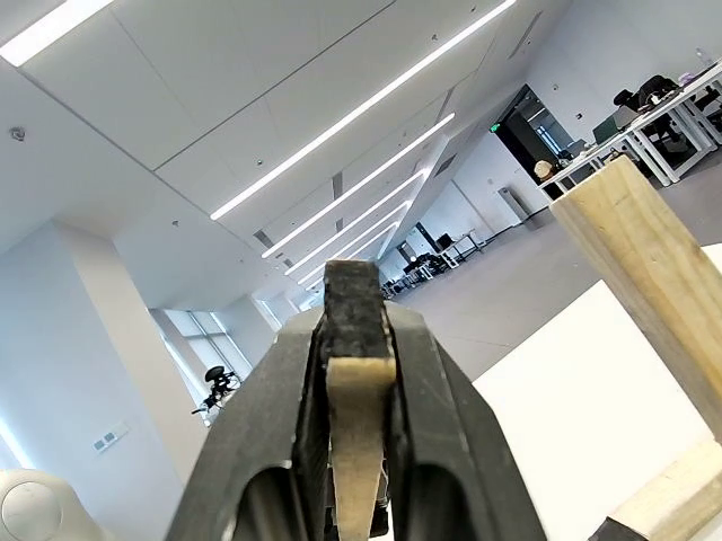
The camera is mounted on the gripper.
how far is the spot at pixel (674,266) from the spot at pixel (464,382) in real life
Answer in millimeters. 145
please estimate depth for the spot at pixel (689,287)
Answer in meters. 0.144
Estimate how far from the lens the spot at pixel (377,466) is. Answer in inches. 3.3
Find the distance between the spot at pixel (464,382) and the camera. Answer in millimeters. 65
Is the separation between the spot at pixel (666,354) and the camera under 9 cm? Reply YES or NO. NO.
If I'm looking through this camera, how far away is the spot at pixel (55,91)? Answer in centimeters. 160.1
